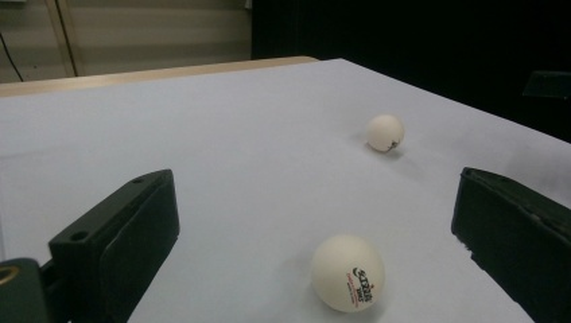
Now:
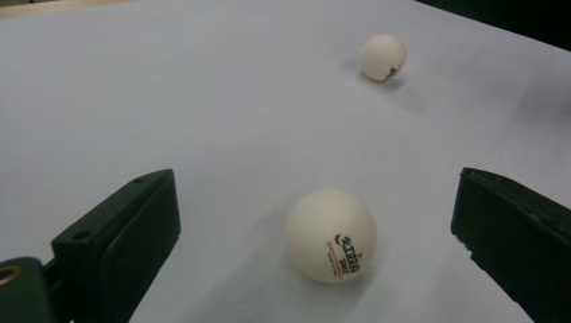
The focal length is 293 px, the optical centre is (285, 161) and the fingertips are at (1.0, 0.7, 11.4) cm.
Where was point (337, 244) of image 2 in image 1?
[354, 275]
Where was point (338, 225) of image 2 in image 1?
[355, 261]
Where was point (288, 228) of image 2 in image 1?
[312, 265]
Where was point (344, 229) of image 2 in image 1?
[359, 264]
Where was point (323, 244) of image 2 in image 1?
[344, 275]
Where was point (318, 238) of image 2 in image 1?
[339, 271]
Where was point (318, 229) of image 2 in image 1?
[339, 264]
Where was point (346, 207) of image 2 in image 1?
[362, 248]
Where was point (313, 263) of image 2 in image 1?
[334, 291]
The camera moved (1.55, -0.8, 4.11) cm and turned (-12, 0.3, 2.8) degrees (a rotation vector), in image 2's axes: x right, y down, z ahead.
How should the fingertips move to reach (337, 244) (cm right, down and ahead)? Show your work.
In image 1: (354, 275)
Lens distortion: small
With the camera's turn undone = (354, 275) rotated by (12, -0.3, -2.8) degrees = (352, 206)
Parallax in y = 206 - 244 = -38 px
Pixels from centre = 206 - 161 = 45 px
Depth = (focal length · move down - pixels from centre · move ahead) / parallax = (293 · (-0.8) - 45 · 4.11) / (-38) = (-234.4 - 184.95) / (-38) = -419.35 / (-38) = 11.0 cm
Right of the camera = (x - centre x) · depth / focal length = (337 - 285) · 11.0 / 293 = 2.0 cm
Down from the camera = (y - centre y) · depth / focal length = (244 - 161) · 11.0 / 293 = 3.1 cm
Offset = (right, down, depth) - fingertips = (2.0, 3.1, 11.0) - (1.0, 0.7, 11.4) = (1.0, 2.4, -0.4) cm
Between the fingers? no
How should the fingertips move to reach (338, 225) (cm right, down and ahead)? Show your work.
In image 1: (355, 261)
Lens distortion: small
With the camera's turn undone = (355, 261) rotated by (12, -0.3, -2.8) degrees = (353, 193)
Parallax in y = 193 - 225 = -32 px
Pixels from centre = 193 - 161 = 32 px
Depth = (focal length · move down - pixels from centre · move ahead) / parallax = (293 · (-0.8) - 32 · 4.11) / (-32) = (-234.4 - 131.52) / (-32) = -365.92 / (-32) = 11.4 cm
Right of the camera = (x - centre x) · depth / focal length = (338 - 285) · 11.4 / 293 = 2.1 cm
Down from the camera = (y - centre y) · depth / focal length = (225 - 161) · 11.4 / 293 = 2.5 cm
Offset = (right, down, depth) - fingertips = (2.1, 2.5, 11.4) - (1.0, 0.7, 11.4) = (1.1, 1.8, 0.0) cm
Between the fingers? maybe
